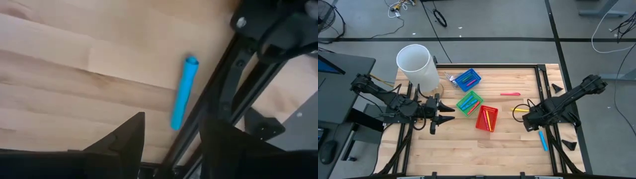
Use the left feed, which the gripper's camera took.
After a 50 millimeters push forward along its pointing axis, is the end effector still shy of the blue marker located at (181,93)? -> yep
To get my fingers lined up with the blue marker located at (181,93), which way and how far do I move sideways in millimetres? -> right by 23 millimeters
